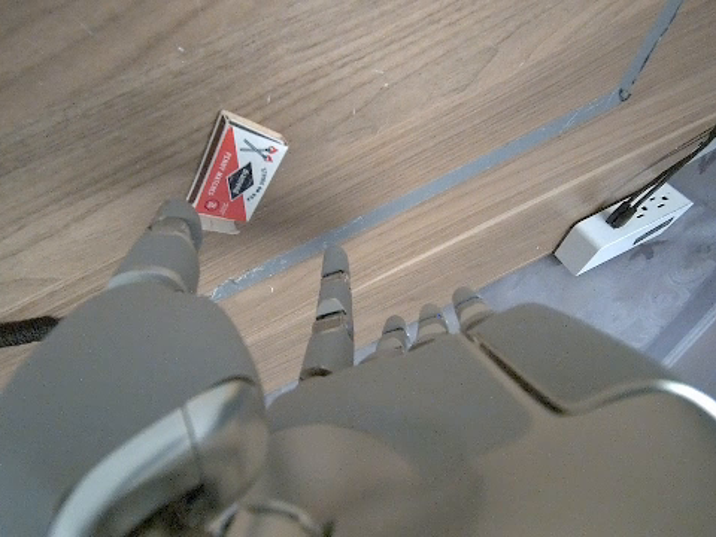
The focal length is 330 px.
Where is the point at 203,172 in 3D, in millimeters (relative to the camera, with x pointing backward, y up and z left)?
(-170, 47, 83)

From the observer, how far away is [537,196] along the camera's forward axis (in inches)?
15.28

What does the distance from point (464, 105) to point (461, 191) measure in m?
0.089

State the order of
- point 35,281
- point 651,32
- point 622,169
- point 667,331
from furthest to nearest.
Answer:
point 667,331 > point 622,169 > point 651,32 > point 35,281

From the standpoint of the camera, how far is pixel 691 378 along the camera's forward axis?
1.508 ft

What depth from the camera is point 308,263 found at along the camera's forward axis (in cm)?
28.5

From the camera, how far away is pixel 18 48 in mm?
108

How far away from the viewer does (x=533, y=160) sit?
0.328 metres

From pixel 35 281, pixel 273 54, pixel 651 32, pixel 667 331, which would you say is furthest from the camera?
pixel 667 331

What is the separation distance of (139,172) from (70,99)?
40 millimetres

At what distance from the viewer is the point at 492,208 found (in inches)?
14.20

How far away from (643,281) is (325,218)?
0.506 meters

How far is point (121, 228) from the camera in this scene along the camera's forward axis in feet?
0.583

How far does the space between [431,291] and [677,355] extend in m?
0.313

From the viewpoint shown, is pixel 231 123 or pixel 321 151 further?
pixel 321 151

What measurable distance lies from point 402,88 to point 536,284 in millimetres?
432

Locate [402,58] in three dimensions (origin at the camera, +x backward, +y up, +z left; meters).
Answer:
(-0.188, 0.104, -0.022)

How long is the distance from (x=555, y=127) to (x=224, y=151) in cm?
27.7

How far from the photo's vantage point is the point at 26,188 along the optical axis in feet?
0.457

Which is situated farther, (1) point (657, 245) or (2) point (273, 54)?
(1) point (657, 245)

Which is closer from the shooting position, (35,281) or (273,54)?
(273,54)

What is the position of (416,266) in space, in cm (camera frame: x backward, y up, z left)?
(-38.4, 0.2, -6.3)

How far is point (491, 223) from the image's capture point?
385mm
